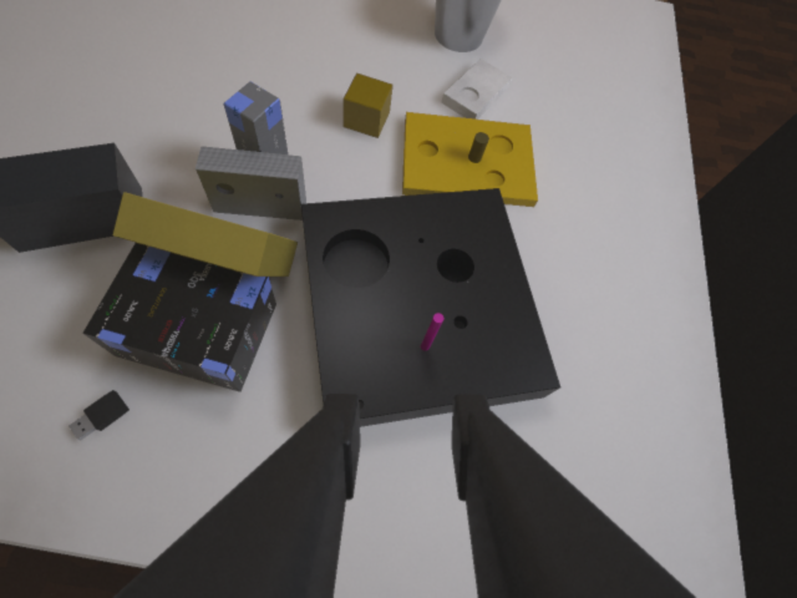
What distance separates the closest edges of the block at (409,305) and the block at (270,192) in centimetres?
0.5
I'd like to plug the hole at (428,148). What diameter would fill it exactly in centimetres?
1.9
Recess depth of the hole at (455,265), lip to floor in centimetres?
3.1
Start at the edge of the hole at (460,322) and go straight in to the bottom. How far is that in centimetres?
0.9
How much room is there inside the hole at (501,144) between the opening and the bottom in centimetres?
0.3
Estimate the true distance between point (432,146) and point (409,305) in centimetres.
17.9
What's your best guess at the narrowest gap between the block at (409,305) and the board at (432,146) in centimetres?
0.7
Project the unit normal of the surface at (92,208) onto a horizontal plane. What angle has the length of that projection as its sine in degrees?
90
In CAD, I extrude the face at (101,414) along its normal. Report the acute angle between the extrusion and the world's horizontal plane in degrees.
89
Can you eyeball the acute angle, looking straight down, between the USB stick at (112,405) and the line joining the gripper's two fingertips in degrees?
43
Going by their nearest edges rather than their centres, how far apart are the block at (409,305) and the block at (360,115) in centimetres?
8.8
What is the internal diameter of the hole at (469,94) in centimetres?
2.0
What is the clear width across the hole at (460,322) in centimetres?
1.0
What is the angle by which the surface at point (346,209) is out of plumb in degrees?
90
